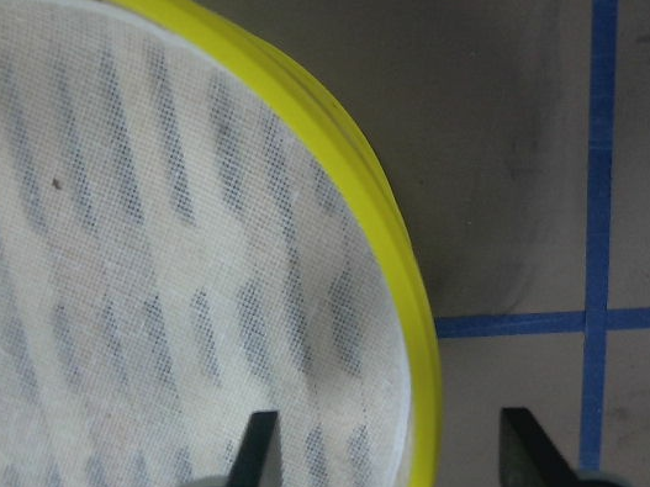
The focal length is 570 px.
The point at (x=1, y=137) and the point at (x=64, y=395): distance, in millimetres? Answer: 79
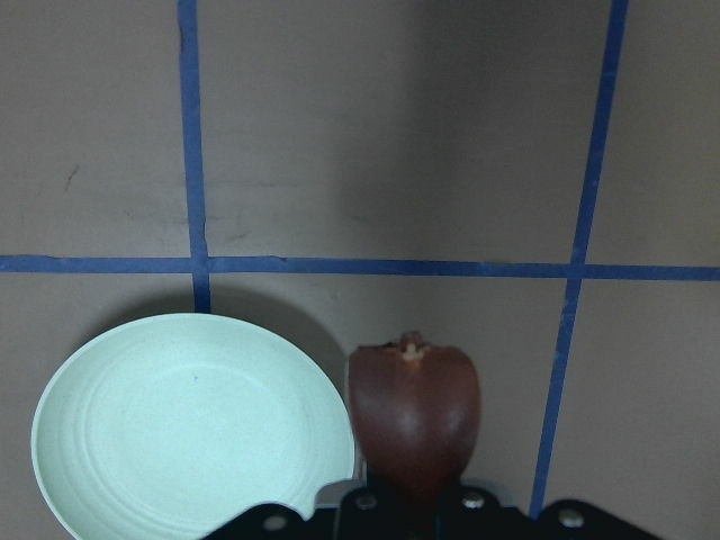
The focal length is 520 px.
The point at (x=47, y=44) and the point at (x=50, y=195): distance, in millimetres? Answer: 82
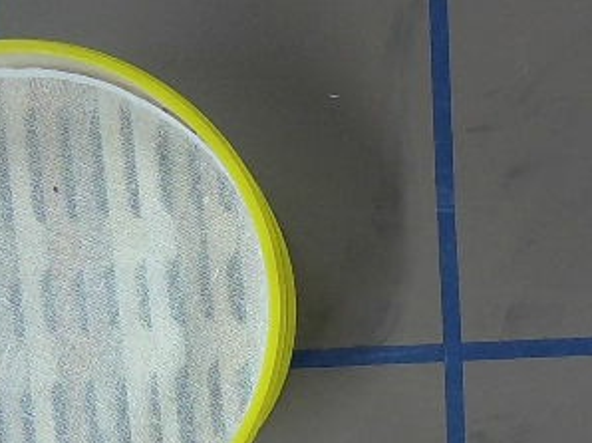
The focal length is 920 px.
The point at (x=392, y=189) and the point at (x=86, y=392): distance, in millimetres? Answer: 192
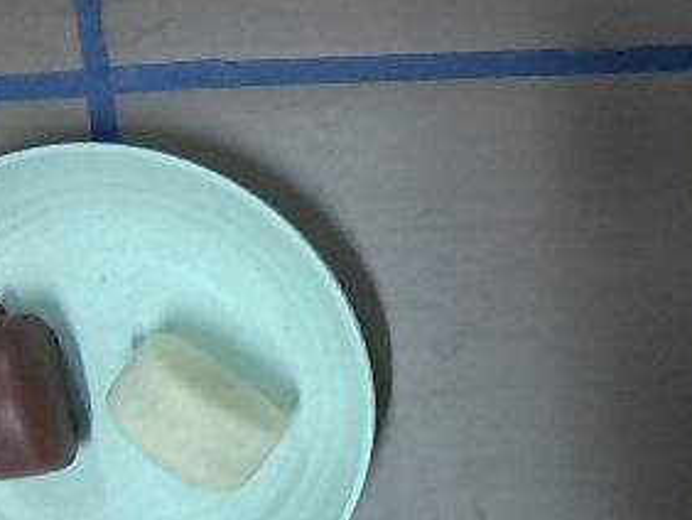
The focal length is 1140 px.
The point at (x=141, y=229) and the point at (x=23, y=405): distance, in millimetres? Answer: 78
